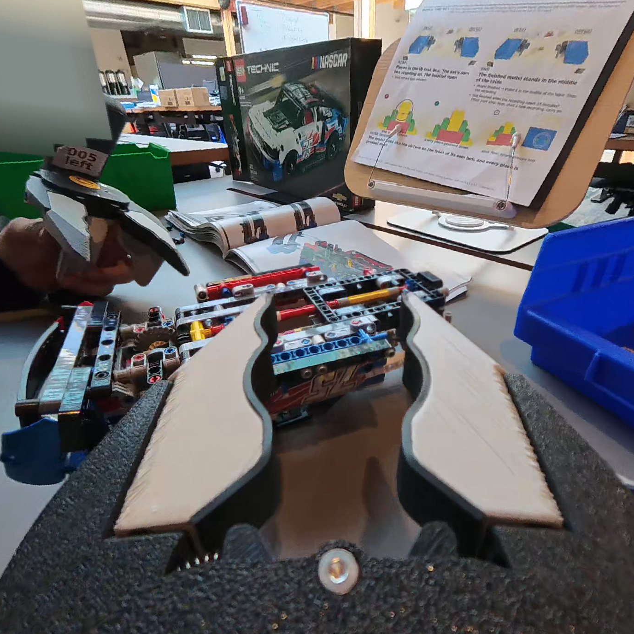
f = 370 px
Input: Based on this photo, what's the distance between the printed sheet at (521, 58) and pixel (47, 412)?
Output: 58.7 cm
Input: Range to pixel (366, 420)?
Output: 24.5 cm
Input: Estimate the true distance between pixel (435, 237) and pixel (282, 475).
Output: 46.4 cm
